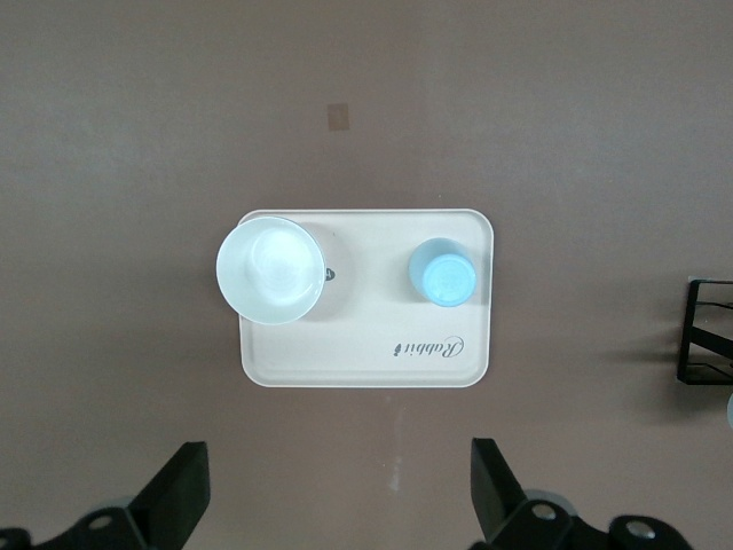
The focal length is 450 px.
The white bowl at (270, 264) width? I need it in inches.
4.6
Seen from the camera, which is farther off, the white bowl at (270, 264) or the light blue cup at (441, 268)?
white bowl
